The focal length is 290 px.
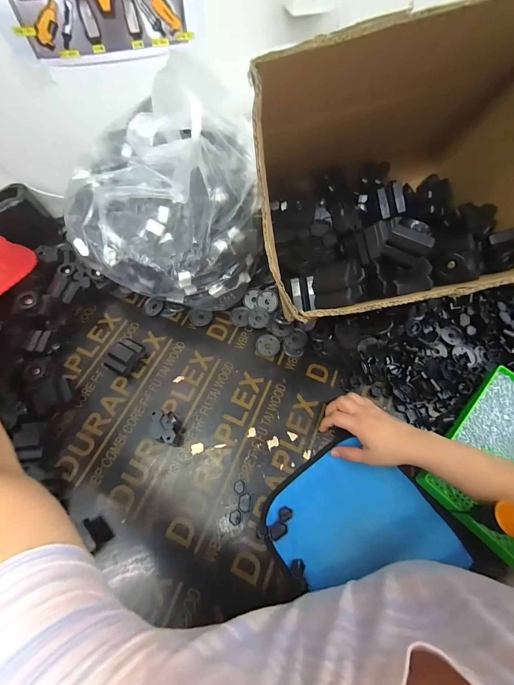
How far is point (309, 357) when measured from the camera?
51.3cm

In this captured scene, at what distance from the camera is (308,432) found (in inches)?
17.74

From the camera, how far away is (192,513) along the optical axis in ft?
1.314

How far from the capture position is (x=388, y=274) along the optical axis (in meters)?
0.326

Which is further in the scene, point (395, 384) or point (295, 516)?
point (395, 384)

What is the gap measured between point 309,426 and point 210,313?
0.893 feet

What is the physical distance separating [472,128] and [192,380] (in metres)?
0.549

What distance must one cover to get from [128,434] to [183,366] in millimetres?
135

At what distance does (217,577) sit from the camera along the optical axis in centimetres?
36.7

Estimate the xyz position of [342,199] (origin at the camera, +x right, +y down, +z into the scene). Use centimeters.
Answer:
(14.3, -23.7, 47.4)

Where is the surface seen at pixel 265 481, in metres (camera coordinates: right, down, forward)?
(0.012, 0.205, 0.421)

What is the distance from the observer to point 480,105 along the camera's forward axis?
36.7 centimetres

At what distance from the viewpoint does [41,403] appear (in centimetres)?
43.8

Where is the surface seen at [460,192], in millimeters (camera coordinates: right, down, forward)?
(314, -232, 441)

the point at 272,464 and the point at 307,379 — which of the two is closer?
the point at 272,464

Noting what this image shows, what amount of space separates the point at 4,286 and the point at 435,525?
738mm

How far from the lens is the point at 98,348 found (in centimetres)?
51.3

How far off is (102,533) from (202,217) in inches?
18.26

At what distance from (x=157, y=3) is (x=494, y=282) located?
0.628 m

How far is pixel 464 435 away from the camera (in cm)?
44.0

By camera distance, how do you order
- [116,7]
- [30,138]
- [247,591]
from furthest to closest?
[30,138], [116,7], [247,591]

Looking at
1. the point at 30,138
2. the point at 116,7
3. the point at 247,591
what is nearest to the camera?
the point at 247,591
